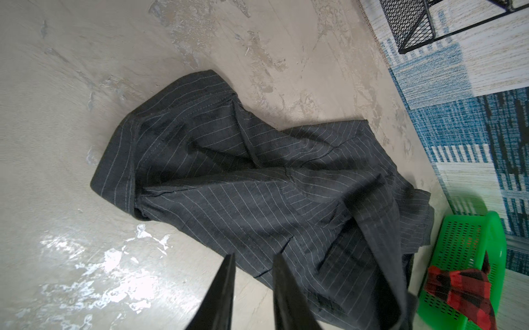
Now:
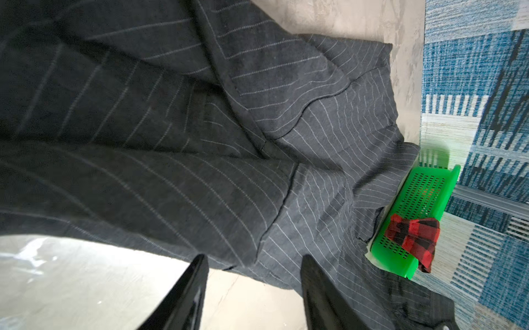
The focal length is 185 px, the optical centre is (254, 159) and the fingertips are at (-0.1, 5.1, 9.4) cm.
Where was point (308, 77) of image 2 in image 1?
[297, 151]
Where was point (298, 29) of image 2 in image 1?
[294, 124]
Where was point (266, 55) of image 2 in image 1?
[273, 143]
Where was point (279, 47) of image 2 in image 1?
[279, 139]
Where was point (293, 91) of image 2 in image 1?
[289, 158]
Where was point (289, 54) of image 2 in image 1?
[283, 142]
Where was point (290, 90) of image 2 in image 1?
[287, 158]
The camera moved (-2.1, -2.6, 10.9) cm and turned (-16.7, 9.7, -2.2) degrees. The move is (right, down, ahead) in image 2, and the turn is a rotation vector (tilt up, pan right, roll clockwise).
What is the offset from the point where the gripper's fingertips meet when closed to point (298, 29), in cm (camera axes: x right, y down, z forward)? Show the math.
Match in image 1: (294, 124)
Lens distortion: small, but non-square pixels can throw off triangulation
Depth ≈ 16.7 cm
Right of the camera ≈ 4.1 cm
Down from the camera ≈ -11.0 cm
Offset = (right, down, depth) - fingertips = (4.1, -11.0, 16.7) - (-0.1, 5.1, 9.4) = (4.2, -16.1, 7.3) cm
Between the fingers? no
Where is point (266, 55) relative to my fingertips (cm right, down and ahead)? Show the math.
Match in image 1: (273, 143)
Lens distortion: small, but non-square pixels can throw off triangulation
Depth ≈ 11.9 cm
Right of the camera ≈ 0.8 cm
Down from the camera ≈ -6.3 cm
Offset = (right, down, depth) - fingertips = (0.8, -6.3, 11.9) - (-0.1, 5.1, 9.4) = (0.9, -11.4, 2.5) cm
Between the fingers? no
